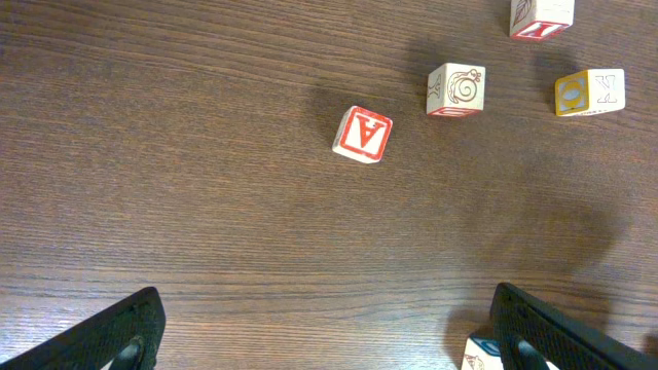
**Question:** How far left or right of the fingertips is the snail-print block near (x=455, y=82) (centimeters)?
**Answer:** Right: 9 cm.

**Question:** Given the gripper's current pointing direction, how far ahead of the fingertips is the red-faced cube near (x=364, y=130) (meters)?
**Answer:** 0.15 m.

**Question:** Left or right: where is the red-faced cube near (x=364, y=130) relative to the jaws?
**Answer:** Right.

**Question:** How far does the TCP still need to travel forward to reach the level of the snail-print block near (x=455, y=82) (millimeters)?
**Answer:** 169 mm.

